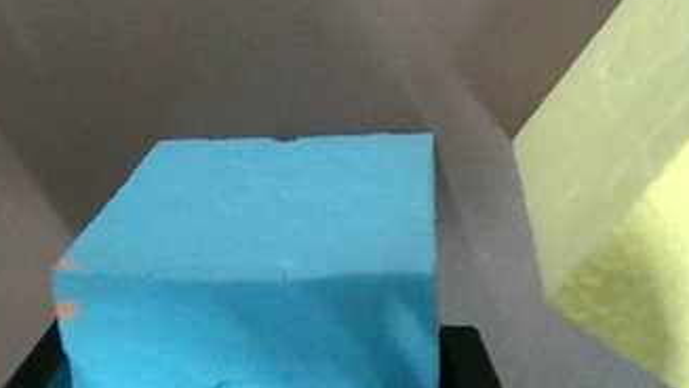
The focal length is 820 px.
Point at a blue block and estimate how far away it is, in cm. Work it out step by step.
Position in the image: (247, 298)
Edges: (69, 360), (436, 351)
Span in pixels = √((436 - 69)² + (360 - 351)²) = 367 px
Real span ≈ 5.9 cm
Distance from the camera = focal length × real span / span in pixels = 820 × 5.9 / 367 = 13.2 cm
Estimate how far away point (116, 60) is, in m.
0.182
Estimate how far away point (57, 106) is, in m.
0.187
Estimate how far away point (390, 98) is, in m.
0.175
